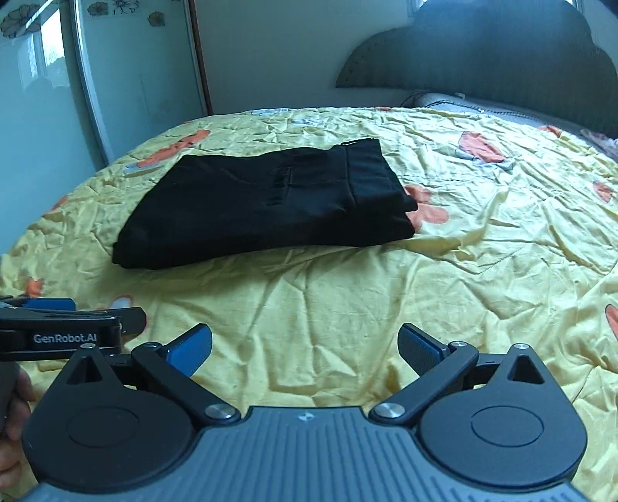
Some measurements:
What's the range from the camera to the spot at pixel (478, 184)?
Roughly 12.2 in.
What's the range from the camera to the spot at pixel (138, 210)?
Roughly 10.0 in.
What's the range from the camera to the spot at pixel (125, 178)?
Roughly 17.0 in.
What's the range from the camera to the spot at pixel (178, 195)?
Roughly 10.8 in.
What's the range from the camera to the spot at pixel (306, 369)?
Roughly 6.2 in.
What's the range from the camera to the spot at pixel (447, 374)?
Roughly 2.8 in.
